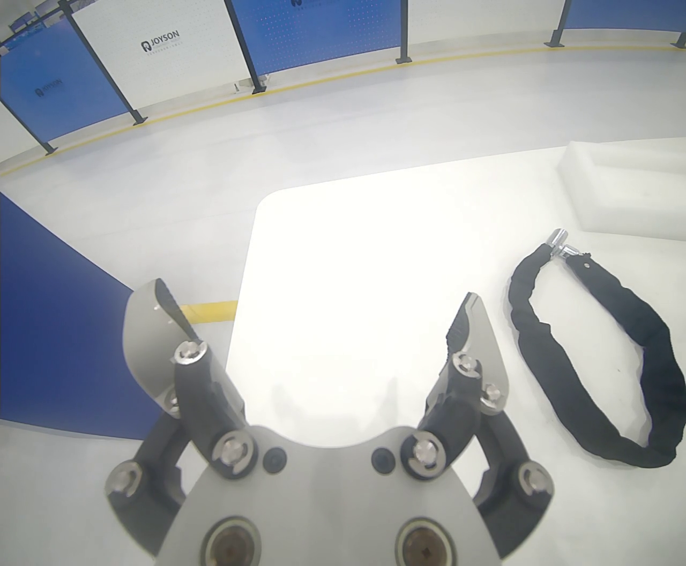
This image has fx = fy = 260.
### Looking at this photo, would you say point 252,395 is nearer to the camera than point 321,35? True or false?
true

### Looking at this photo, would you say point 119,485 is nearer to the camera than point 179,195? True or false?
true

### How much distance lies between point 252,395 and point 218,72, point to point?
They're about 3.46 meters apart.

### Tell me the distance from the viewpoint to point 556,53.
Close to 2.24 meters.

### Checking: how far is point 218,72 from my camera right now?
Approximately 2.57 meters.

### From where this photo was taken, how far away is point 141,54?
2.36 meters.

